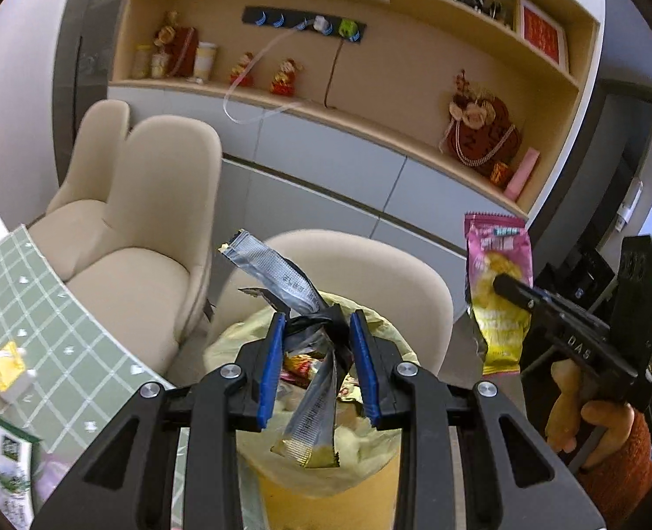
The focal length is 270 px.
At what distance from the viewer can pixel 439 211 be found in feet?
2.306

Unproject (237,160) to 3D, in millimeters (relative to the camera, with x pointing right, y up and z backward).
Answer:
(-279, 330, -768)

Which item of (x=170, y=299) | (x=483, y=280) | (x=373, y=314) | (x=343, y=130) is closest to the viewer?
(x=483, y=280)

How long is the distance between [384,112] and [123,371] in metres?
1.003

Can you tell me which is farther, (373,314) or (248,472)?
(373,314)

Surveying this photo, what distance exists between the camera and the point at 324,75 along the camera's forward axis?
0.791 meters

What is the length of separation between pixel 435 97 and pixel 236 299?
35.60 inches

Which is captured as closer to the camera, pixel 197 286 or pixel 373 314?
pixel 373 314

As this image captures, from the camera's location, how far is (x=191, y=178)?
638 millimetres

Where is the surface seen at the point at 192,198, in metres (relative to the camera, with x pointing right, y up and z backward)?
(-0.367, 0.182, -0.656)

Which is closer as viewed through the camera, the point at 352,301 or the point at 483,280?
the point at 483,280

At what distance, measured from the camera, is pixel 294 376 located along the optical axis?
1.136 ft

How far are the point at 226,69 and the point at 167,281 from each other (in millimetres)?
864

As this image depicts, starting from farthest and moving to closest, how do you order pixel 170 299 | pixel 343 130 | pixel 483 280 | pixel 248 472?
pixel 170 299, pixel 343 130, pixel 248 472, pixel 483 280

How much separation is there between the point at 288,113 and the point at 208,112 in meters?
0.276

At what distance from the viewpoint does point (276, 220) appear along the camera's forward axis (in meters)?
0.849

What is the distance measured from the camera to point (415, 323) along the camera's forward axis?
0.399 metres

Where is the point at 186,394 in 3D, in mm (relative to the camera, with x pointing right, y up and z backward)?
(-42, -40, -67)

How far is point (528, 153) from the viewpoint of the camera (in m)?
0.601

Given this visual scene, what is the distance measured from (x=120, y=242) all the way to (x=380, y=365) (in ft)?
3.279

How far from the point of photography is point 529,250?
171 millimetres

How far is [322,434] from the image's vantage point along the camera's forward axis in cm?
9.1
